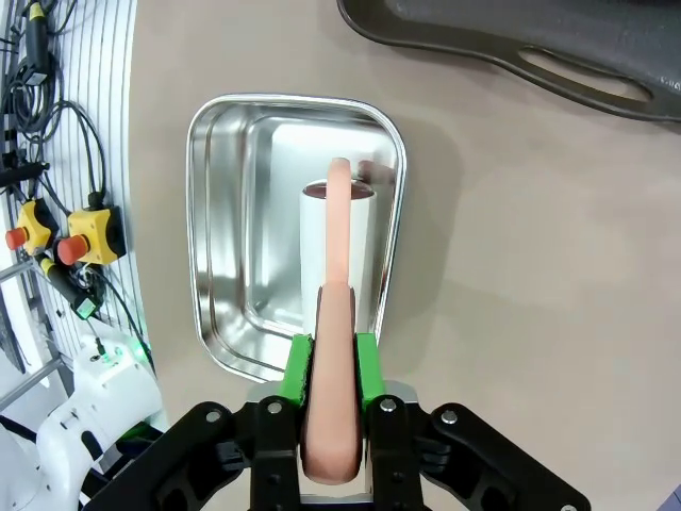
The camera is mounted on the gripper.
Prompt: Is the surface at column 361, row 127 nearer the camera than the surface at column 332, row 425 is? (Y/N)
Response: N

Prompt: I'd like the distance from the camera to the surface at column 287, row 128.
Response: The depth is 24.3cm.

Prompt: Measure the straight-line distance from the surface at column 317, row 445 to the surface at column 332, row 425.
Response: ~0.8cm

